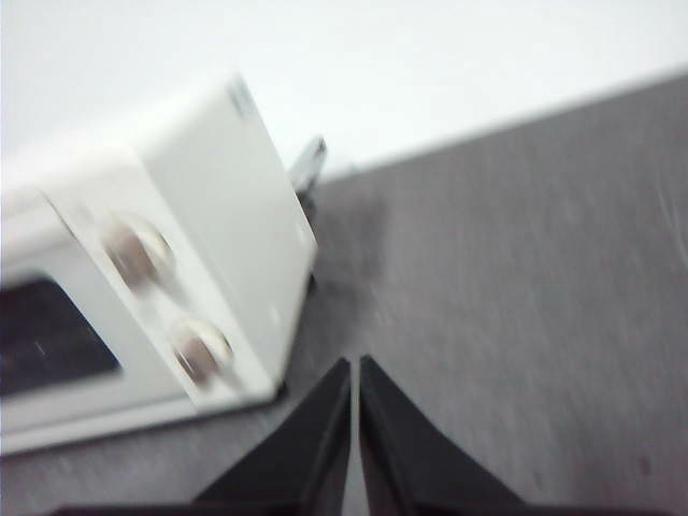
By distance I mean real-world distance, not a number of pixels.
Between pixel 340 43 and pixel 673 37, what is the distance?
16.49 inches

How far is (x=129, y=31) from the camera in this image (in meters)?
0.66

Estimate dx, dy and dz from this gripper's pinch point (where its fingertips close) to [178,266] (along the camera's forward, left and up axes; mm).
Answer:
(160, 102, 24)

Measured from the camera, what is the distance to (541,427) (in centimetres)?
27.5

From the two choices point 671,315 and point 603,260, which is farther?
point 603,260

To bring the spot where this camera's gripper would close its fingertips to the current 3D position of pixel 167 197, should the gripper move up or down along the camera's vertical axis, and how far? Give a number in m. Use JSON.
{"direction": "up", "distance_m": 0.062}

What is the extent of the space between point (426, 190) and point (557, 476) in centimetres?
40.4

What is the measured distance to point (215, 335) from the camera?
12.16 inches

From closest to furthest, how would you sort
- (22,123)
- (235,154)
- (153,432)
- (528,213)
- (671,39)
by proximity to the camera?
(235,154) → (153,432) → (528,213) → (671,39) → (22,123)

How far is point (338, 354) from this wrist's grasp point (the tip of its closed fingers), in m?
0.27

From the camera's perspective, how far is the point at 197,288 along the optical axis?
11.46 inches

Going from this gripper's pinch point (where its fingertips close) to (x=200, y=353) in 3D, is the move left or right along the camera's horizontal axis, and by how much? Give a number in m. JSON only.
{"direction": "left", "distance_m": 0.097}

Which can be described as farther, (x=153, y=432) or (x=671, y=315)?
(x=153, y=432)

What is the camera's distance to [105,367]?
0.34 m

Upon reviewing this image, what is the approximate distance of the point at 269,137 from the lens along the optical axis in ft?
1.41

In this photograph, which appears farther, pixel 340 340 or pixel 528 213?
pixel 528 213

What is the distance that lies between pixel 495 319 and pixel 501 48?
16.56 inches

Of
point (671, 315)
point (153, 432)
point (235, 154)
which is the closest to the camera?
point (671, 315)

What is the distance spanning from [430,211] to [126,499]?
394 mm

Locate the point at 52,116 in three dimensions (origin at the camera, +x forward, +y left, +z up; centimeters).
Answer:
(72.8, 44.9, 21.0)

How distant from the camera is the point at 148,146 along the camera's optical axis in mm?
265

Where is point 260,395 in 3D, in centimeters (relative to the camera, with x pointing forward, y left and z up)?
(33.4, 6.3, -9.5)

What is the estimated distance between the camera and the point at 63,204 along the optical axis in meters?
0.27

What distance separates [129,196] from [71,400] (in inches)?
7.76

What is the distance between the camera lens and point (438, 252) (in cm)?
47.1

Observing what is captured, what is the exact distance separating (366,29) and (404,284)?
0.37 m

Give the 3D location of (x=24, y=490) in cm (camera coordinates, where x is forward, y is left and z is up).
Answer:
(37.3, 25.4, -18.2)
